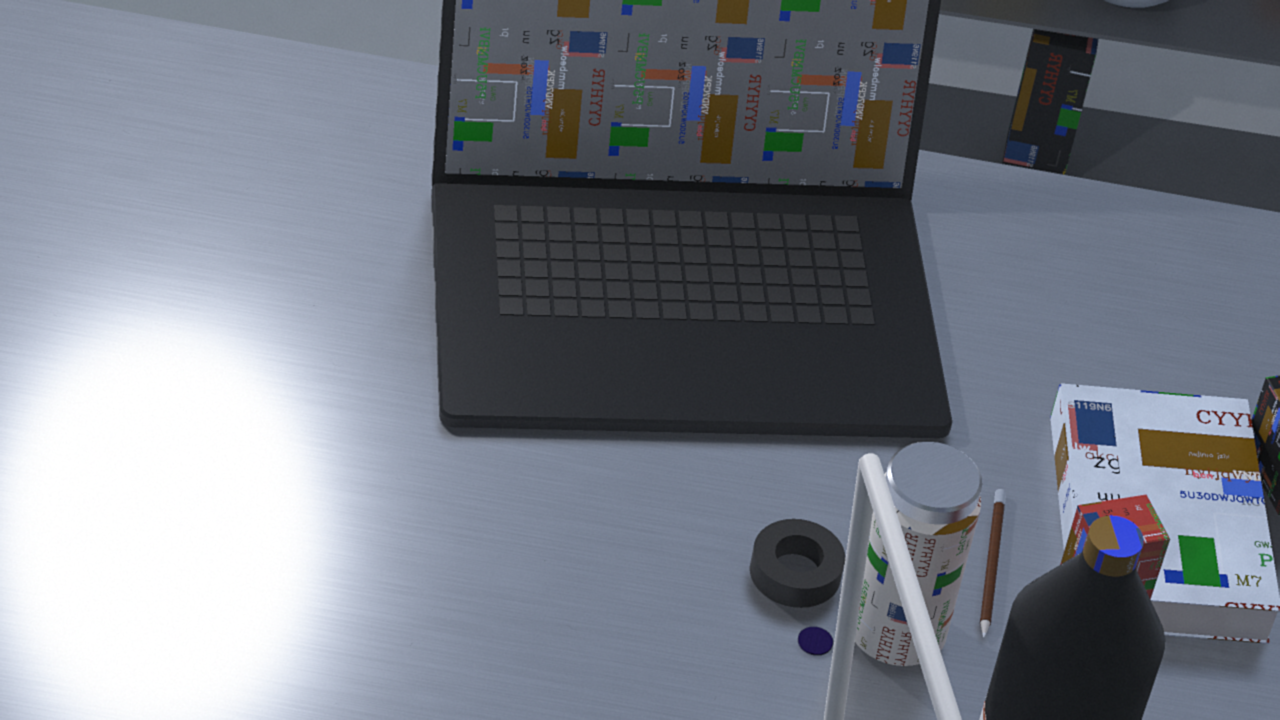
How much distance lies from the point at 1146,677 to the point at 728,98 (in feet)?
2.238

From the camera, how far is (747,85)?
236.2cm

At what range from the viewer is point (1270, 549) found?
85.95 inches

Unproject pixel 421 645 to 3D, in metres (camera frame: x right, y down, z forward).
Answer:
(-0.138, 0.180, 2.093)

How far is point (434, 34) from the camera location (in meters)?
3.790

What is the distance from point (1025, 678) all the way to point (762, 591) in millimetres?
344

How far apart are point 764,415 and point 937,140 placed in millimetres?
1539

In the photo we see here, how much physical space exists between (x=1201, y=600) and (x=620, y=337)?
43.8cm

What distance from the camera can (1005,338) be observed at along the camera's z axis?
2347 millimetres

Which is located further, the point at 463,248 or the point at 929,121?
the point at 929,121

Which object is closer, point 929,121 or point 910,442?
point 910,442

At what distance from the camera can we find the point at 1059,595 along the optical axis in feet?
5.960

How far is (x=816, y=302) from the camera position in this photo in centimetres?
233.4

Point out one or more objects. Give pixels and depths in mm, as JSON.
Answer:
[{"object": "book", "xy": [1186, 491], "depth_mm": 2213}]

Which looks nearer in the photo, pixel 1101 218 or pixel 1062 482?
pixel 1062 482

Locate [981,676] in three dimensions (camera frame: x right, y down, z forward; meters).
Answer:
(0.218, 0.202, 2.123)

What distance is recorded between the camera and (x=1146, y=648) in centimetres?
182.5

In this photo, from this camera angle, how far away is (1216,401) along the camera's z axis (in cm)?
227.6
